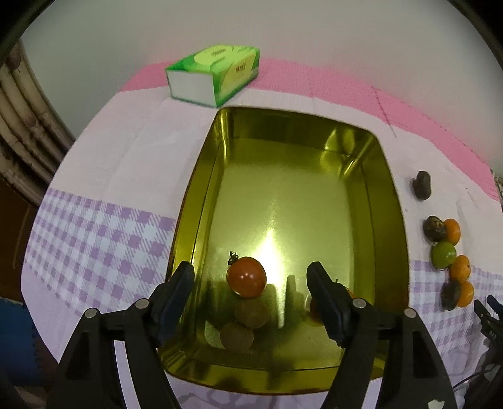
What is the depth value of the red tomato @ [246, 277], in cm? 12.8 centimetres, roughly.
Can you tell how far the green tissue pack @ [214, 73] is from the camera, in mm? It's roughly 195 millimetres from the lens.
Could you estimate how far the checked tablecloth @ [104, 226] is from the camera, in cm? I'd say 16.7 centimetres.
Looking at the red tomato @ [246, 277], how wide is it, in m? About 0.029 metres across.
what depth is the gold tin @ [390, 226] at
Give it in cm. It's roughly 14.2 centimetres from the lens.
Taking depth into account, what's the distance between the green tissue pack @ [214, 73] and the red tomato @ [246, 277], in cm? Approximately 23.3 centimetres.
